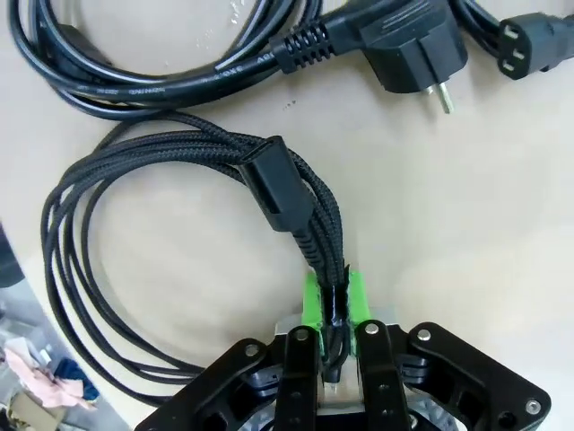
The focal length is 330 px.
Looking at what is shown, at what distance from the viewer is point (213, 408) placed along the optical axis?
0.082m

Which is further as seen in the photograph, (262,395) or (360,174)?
(360,174)

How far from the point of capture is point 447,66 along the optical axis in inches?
3.69

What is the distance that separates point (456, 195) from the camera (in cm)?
14.4

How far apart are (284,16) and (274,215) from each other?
7.5 centimetres

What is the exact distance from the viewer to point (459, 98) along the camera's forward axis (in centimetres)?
12.5

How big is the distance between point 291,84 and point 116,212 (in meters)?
0.114

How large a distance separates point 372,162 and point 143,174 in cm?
11.1

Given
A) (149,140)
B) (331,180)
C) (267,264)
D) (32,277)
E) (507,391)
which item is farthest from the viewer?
(32,277)

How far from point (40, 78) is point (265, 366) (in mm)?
184

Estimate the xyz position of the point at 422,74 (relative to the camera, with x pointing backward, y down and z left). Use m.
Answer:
(-0.096, -0.049, -0.045)

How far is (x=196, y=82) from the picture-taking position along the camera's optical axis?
10.6 centimetres

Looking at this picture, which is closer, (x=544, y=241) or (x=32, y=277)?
(x=544, y=241)

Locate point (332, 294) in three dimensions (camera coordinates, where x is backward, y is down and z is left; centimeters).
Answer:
(-13.8, 3.2, -1.9)

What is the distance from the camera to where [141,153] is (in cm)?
12.6

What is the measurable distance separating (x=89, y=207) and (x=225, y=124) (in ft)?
0.297

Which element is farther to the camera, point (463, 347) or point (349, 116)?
point (349, 116)

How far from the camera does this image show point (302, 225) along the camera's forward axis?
117mm

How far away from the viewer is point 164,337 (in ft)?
0.656

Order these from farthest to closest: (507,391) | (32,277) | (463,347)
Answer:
(32,277), (463,347), (507,391)

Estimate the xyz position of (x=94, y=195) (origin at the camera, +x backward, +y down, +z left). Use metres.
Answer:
(-0.152, -0.013, 0.103)

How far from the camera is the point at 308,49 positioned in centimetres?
9.7

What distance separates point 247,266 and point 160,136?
0.080 m
